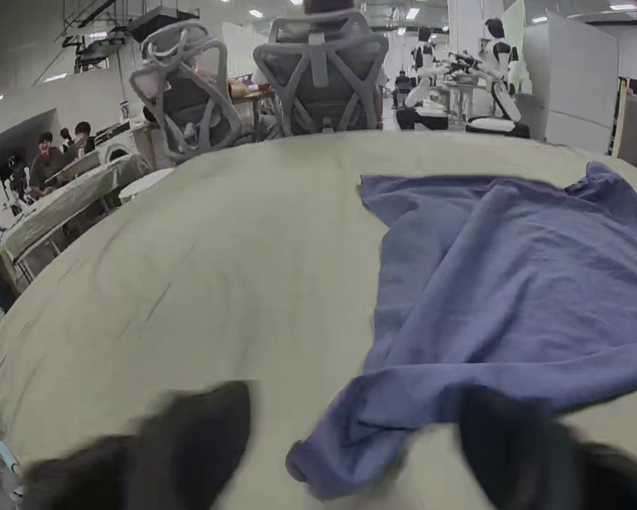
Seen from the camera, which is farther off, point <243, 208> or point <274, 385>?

point <243, 208>

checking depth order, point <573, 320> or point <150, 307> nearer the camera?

point <573, 320>

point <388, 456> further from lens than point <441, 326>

no

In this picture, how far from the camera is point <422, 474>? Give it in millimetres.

approximately 100 mm

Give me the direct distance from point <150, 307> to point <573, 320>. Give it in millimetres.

approximately 408 mm

